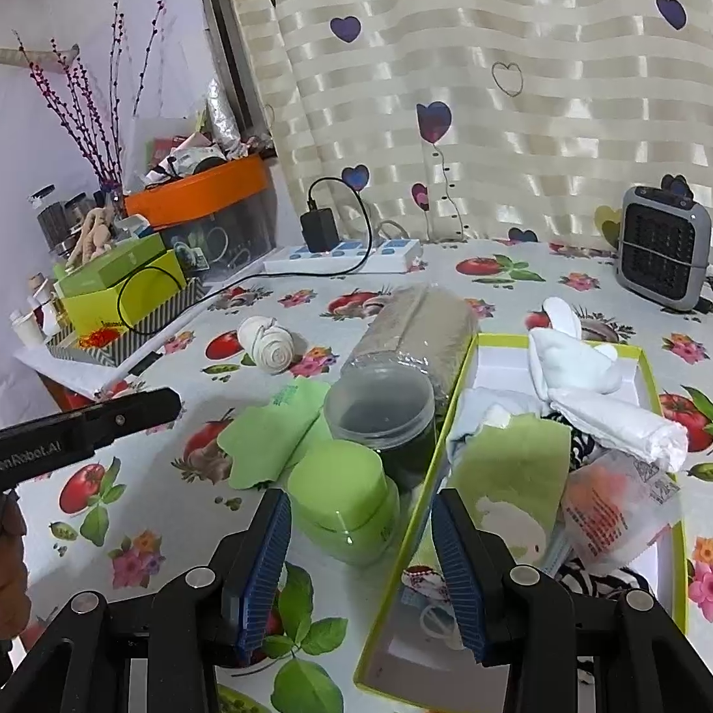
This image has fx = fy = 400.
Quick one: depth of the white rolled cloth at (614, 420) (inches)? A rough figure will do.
8
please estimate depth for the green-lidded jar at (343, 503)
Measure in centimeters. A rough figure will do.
19
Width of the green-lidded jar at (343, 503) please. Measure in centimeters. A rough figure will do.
7
